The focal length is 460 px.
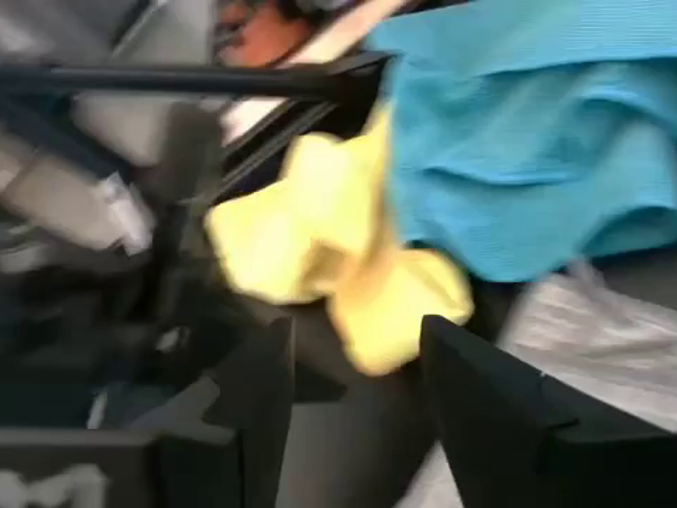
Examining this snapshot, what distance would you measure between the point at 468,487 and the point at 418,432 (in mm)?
149

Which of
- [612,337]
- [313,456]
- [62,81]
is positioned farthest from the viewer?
[62,81]

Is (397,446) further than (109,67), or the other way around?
(109,67)

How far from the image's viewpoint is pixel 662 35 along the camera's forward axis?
0.642 feet

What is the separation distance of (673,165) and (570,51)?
78mm

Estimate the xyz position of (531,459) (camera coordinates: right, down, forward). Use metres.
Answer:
(0.026, 0.028, 0.064)

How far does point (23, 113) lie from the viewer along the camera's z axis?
0.37 meters

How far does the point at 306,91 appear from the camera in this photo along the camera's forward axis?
0.37m

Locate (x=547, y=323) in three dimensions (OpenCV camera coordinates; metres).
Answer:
(0.094, 0.032, 0.211)

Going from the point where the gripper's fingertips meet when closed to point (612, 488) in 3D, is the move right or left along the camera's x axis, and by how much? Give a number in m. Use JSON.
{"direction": "right", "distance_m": 0.025}

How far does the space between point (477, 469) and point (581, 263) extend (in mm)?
162

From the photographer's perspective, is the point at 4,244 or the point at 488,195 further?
the point at 488,195

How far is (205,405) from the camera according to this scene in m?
0.06

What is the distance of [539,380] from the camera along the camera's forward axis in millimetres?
73

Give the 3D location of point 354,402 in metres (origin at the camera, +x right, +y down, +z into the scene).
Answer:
(0.009, 0.083, 0.254)

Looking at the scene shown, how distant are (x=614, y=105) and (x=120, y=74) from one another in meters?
0.33

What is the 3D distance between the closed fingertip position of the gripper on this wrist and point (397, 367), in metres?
0.15

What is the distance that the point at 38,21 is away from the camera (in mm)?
2747

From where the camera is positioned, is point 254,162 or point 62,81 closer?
point 62,81

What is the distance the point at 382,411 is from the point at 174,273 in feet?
0.44

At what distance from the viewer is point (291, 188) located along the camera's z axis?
13.75 inches

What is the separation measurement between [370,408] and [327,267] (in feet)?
0.29

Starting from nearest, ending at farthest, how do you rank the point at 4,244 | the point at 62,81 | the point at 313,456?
the point at 4,244 < the point at 313,456 < the point at 62,81

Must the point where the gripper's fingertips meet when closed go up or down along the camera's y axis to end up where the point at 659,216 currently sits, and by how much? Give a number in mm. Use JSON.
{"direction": "up", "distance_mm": 35}

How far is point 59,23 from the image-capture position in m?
2.81

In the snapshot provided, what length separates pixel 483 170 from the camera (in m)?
0.26

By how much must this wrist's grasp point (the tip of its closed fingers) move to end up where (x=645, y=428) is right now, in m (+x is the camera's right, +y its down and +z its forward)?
(0.036, 0.003, -0.049)
